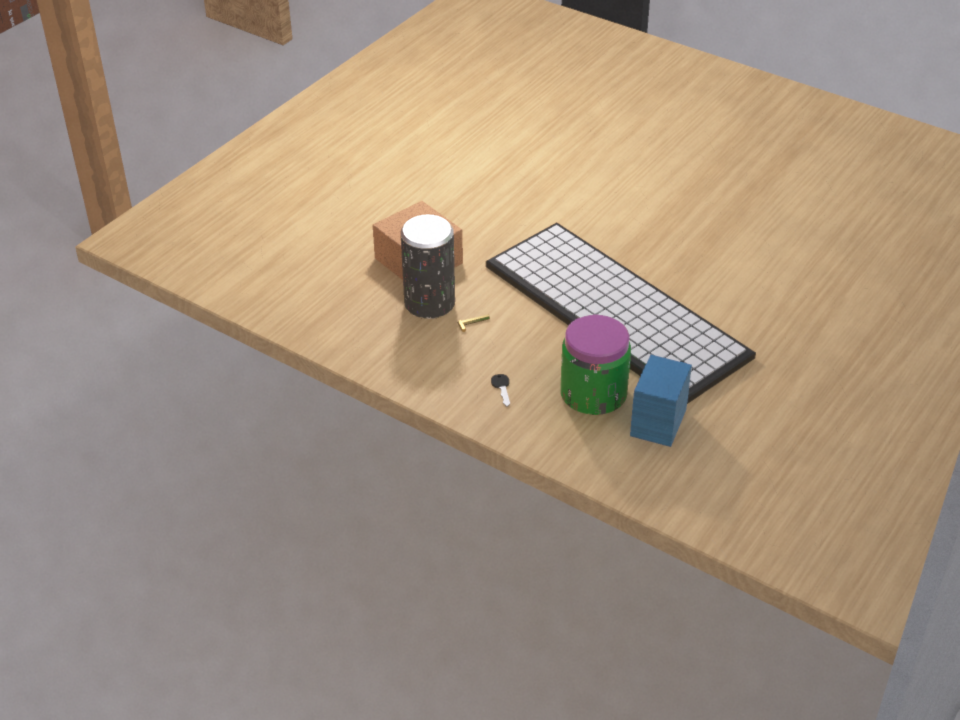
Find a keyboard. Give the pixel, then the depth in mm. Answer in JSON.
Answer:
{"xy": [623, 296], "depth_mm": 1845}

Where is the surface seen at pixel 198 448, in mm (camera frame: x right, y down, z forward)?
(-548, 172, 2796)

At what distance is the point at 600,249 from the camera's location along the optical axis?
1946mm

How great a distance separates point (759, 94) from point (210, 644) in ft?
4.217

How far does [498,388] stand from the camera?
5.719ft

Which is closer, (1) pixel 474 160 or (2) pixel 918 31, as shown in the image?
(1) pixel 474 160

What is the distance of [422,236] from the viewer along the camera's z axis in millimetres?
1769

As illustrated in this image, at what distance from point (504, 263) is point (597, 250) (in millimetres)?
129

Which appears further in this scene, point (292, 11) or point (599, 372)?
point (292, 11)

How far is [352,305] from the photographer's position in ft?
6.108

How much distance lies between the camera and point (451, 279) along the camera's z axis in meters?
1.814

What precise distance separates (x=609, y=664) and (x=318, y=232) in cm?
92.5

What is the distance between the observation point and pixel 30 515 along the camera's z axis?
8.759ft

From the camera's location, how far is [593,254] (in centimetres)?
191.0

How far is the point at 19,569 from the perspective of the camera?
2574 mm

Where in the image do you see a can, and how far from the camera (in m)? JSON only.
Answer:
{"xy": [428, 266], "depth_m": 1.778}

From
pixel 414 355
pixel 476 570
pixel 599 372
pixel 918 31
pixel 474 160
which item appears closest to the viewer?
pixel 599 372

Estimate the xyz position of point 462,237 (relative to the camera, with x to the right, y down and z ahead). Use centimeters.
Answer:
(-2.3, -16.2, 189.5)

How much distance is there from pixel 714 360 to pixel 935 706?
56.5 cm
